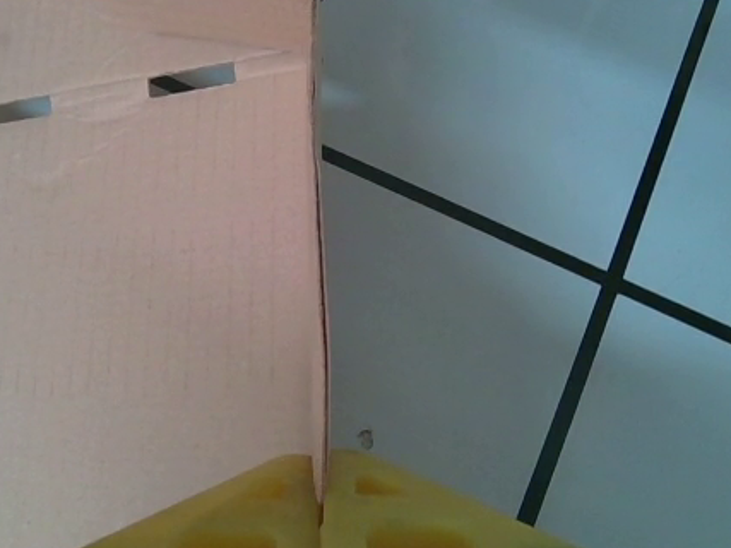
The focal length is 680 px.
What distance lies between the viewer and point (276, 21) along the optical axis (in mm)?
148

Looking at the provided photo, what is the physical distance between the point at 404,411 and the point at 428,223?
46mm

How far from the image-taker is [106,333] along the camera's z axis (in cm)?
13.8

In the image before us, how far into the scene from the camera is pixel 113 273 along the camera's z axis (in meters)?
0.141

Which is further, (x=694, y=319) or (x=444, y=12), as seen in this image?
(x=444, y=12)

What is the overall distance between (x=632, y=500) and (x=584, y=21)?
124 mm

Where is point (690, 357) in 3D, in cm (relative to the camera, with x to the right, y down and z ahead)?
(7.4, 1.9, 16.2)

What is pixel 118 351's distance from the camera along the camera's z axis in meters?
0.137

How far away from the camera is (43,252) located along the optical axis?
0.469 ft

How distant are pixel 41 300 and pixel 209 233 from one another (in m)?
0.039

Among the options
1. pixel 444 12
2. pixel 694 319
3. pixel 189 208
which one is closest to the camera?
pixel 189 208

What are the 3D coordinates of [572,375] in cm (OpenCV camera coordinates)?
(4.6, 2.3, 15.8)

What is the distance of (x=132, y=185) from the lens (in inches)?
5.77

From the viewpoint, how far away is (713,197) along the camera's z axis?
0.176m

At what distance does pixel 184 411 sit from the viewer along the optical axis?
0.133 metres

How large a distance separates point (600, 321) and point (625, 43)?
0.262 ft

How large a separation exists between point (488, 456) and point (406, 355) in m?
0.028

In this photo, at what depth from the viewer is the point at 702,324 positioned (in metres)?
0.165

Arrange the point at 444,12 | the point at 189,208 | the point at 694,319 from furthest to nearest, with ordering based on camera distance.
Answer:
the point at 444,12, the point at 694,319, the point at 189,208

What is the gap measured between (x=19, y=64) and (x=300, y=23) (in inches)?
2.79

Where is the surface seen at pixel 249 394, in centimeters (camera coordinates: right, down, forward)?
(-2.3, 2.4, 13.3)

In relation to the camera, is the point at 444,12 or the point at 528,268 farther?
the point at 444,12

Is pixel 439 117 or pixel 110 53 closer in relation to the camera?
pixel 110 53
